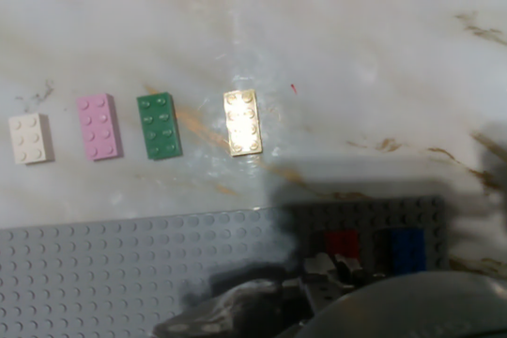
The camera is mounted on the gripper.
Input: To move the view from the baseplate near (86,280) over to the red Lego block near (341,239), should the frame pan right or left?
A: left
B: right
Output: B: right
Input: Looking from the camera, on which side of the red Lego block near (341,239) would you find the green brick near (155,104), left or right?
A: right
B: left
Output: B: left
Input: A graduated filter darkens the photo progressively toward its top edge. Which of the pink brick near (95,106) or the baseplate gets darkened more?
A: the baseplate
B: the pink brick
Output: B: the pink brick
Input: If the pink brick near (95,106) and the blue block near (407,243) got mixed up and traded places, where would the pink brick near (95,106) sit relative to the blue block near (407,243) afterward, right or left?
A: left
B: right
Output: B: right
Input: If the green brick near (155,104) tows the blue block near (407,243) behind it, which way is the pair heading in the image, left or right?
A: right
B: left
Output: B: left
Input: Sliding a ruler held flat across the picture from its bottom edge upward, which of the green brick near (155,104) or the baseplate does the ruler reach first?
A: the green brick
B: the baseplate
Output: B: the baseplate
